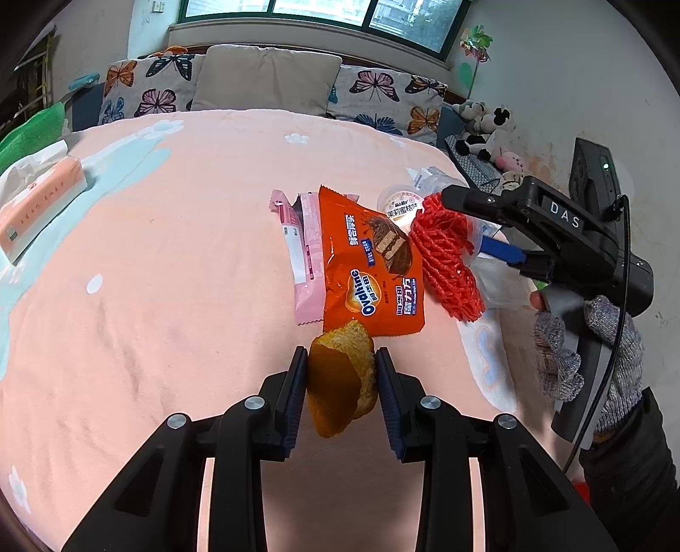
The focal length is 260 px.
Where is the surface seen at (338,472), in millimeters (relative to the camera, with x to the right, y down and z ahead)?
(-1, 110, 129)

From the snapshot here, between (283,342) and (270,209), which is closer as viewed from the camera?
(283,342)

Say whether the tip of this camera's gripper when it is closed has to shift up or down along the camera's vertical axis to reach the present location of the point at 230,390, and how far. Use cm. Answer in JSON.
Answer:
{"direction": "down", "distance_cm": 2.8}

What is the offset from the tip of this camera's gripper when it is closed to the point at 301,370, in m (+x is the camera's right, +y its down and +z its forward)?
(-0.015, -0.001, -0.028)

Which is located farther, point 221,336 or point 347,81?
point 347,81

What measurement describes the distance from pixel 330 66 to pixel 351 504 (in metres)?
1.256

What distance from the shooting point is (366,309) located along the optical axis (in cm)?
18.2

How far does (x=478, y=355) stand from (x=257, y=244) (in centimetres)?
22.2

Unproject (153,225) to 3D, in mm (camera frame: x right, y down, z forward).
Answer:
(-181, -62, 202)

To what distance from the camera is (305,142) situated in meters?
0.369

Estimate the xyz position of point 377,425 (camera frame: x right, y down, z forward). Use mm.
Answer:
(25, 90, 154)

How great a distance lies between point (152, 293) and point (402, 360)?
0.200m

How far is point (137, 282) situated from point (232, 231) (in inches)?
3.88

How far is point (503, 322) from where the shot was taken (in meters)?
0.244

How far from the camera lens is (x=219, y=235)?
0.704ft

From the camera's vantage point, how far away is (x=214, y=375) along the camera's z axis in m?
0.146

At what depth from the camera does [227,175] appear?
0.271 metres

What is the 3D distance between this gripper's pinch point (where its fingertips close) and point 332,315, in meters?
0.045

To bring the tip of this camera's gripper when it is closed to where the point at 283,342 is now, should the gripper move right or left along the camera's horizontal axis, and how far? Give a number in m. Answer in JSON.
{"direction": "left", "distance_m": 0.038}

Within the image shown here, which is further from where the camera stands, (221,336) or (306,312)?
(306,312)

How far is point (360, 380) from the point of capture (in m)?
0.104

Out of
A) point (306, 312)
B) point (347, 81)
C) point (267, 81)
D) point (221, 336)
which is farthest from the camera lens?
point (347, 81)

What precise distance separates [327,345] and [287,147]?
0.339 metres

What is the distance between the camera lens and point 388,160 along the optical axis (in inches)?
15.62

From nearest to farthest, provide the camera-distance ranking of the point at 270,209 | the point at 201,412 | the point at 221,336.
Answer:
1. the point at 201,412
2. the point at 221,336
3. the point at 270,209

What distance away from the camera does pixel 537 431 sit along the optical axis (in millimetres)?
172

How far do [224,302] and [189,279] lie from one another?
0.123 ft
